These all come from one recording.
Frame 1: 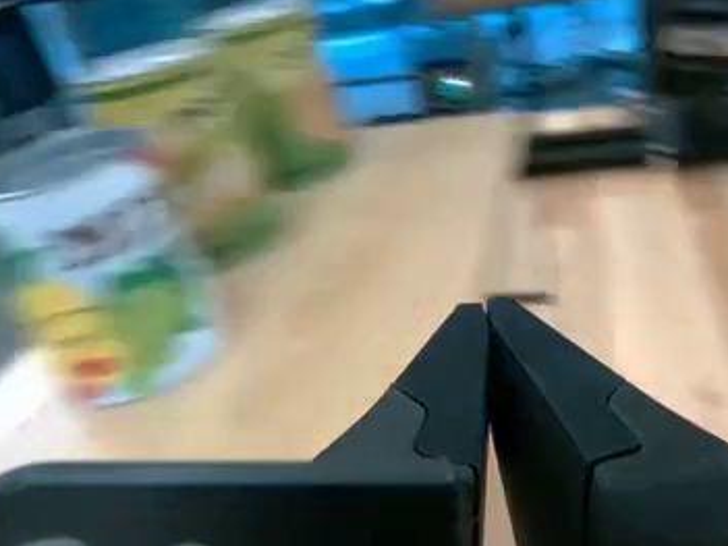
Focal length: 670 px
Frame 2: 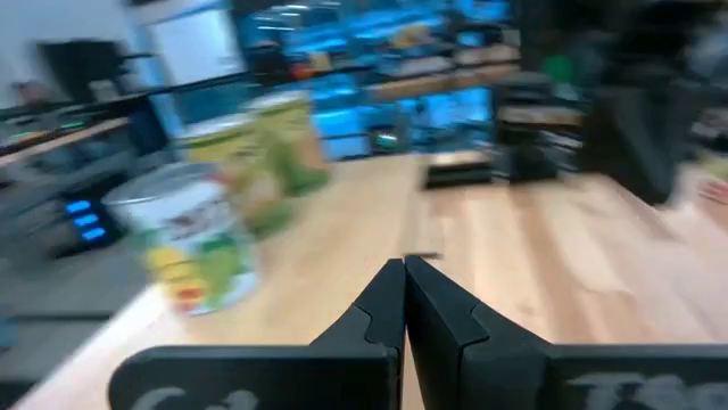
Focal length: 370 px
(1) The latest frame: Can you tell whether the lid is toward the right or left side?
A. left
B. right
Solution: A. left
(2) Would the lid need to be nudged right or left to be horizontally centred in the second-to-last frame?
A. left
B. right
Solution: B. right
